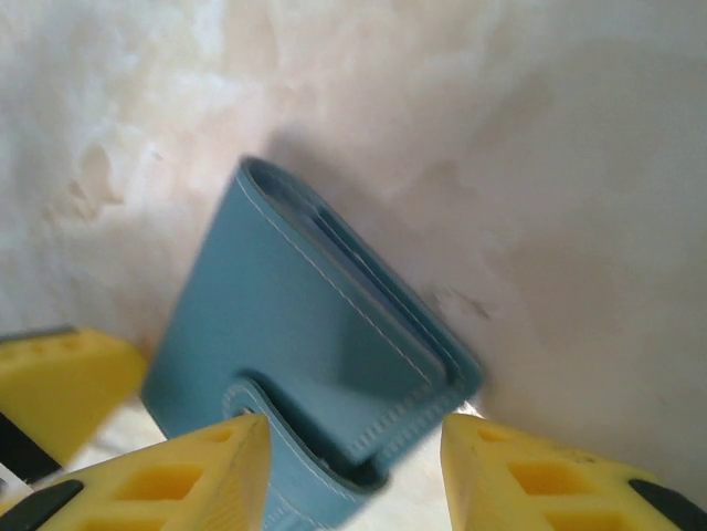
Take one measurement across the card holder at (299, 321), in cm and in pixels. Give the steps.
Real size ≈ 7.4 cm
Edge pixels: (193, 268), (394, 466)
Size in the image = √((394 − 193)² + (466 − 268)²) = 282 px
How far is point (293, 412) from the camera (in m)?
0.11
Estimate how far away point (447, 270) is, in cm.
9.7
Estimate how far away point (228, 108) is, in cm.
12.6
